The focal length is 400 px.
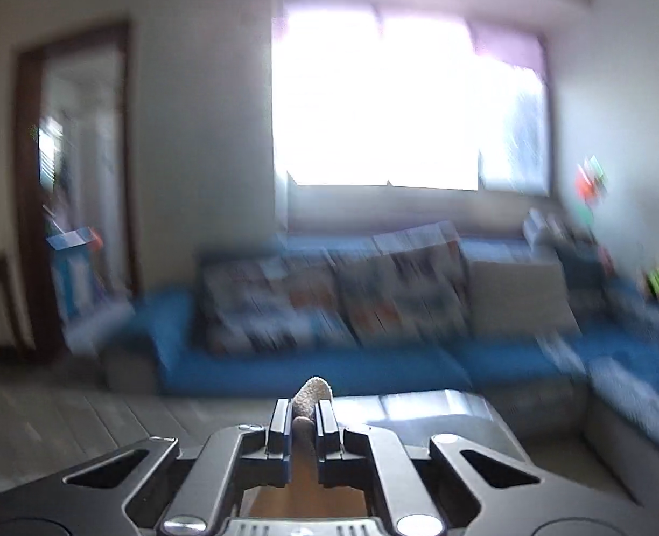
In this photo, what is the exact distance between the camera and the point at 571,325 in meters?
1.72

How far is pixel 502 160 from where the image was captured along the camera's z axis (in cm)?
275.1

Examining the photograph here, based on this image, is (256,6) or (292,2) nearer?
(256,6)

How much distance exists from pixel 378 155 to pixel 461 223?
2.408 ft

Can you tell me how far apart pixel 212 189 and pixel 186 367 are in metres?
0.96

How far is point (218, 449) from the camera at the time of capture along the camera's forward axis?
78 millimetres

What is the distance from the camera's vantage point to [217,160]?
1.94 m

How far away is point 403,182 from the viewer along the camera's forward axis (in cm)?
271.1

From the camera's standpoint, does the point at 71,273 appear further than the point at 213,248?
Yes

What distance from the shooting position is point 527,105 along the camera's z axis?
2.67 metres

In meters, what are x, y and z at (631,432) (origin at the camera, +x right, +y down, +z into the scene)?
(1.126, 0.554, 1.062)

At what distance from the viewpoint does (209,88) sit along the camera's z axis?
6.112ft

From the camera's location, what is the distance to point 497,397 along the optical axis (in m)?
1.35

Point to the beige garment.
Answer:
(313,395)

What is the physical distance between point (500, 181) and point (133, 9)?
8.835 feet

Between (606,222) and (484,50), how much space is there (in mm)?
1498

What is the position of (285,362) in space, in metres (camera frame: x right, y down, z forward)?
(-0.167, 0.356, 1.481)

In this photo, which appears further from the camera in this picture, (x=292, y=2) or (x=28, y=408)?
(x=292, y=2)
